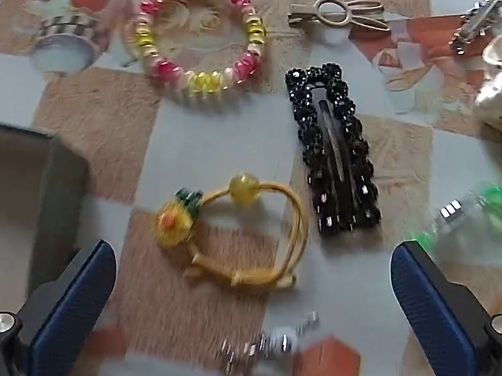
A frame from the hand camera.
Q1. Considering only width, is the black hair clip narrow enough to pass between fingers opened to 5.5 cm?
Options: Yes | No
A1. Yes

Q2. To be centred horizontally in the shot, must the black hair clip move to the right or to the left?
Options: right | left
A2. left

